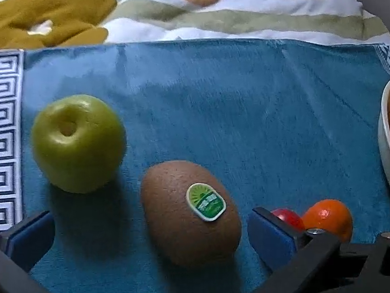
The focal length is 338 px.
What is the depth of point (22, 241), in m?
0.113
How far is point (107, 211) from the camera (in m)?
0.197
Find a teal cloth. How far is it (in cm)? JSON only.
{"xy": [249, 104], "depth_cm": 26.0}
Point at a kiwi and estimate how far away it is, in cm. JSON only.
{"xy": [181, 221], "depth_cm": 14.6}
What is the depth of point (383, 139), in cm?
22.9
